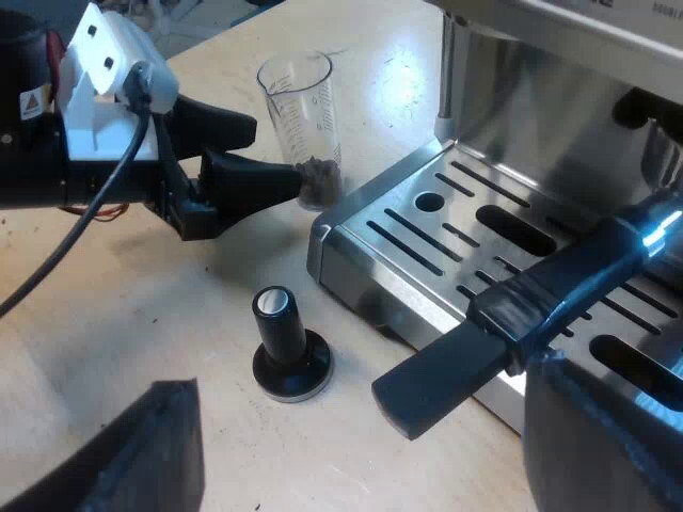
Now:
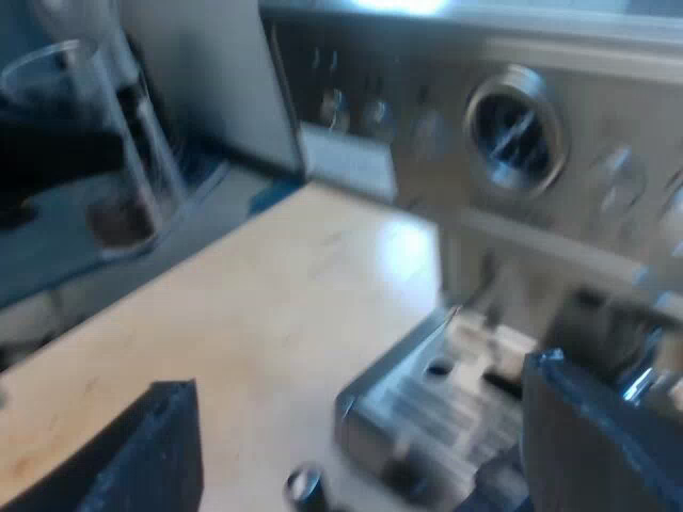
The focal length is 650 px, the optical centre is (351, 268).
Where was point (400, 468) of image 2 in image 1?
[375, 302]
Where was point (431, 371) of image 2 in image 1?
[418, 207]
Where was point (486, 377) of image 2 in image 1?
[479, 216]
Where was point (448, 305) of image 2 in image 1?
[444, 138]
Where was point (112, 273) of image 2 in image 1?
hidden
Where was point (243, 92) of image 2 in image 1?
out of view
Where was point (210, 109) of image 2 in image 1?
out of view
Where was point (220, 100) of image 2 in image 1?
out of view
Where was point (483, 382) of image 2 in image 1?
[476, 222]
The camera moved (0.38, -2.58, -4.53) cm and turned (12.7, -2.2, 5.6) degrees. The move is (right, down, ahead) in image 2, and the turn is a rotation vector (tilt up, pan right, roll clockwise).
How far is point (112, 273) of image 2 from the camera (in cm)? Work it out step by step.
Same point in image 1: hidden, so can't triangulate
Estimated depth ≈ 222.9 cm
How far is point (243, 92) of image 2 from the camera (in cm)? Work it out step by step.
Same point in image 1: out of view, so can't triangulate
Estimated depth ≈ 234.1 cm
